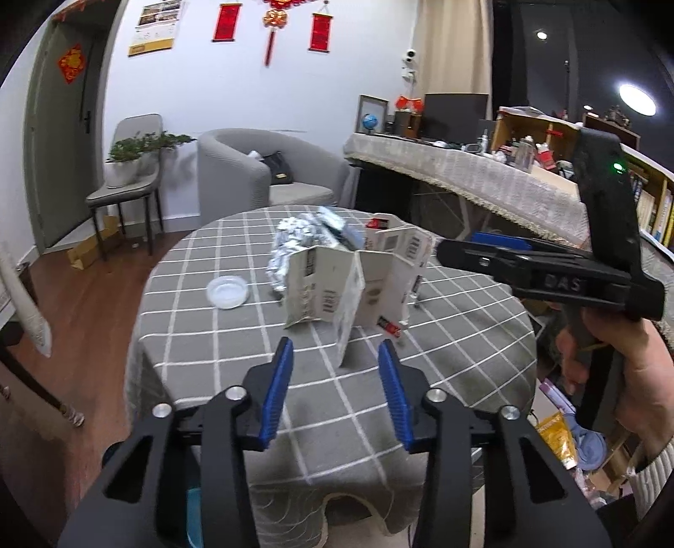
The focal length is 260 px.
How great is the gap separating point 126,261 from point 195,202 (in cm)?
60.4

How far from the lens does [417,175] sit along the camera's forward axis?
113.1cm

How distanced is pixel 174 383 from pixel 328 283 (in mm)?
138

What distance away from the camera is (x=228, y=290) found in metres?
0.241

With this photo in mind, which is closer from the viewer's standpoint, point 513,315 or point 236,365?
point 236,365

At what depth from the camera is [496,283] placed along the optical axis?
332mm

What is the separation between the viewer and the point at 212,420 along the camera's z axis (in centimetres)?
6.2

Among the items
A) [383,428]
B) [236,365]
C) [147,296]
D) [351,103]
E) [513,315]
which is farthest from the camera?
[351,103]

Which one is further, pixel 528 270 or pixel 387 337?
pixel 387 337

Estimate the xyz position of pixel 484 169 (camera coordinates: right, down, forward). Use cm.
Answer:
(55.7, -40.9, 78.6)

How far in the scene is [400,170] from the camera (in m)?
1.233

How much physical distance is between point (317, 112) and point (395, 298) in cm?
170.0

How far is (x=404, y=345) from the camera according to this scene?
210mm

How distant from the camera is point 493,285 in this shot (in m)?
0.326

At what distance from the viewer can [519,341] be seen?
22.3 cm

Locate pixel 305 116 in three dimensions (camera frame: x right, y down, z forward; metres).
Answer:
(-0.194, -1.064, 1.452)

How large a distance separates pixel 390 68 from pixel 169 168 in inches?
66.75
